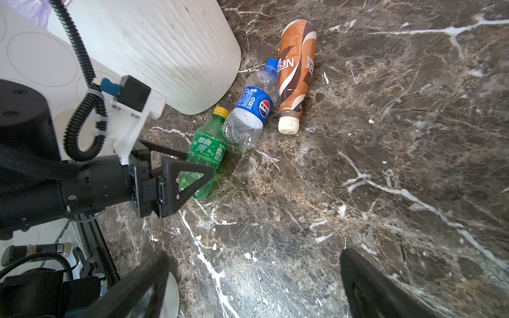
The physical width of the brown-wrapped bottle at (295, 69) comes out to 5.1 cm.
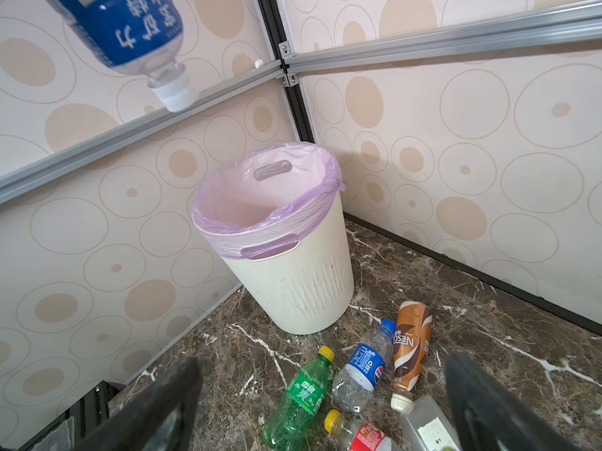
The physical width of the cream bin at (294, 281) comes out to 21.7 cm.
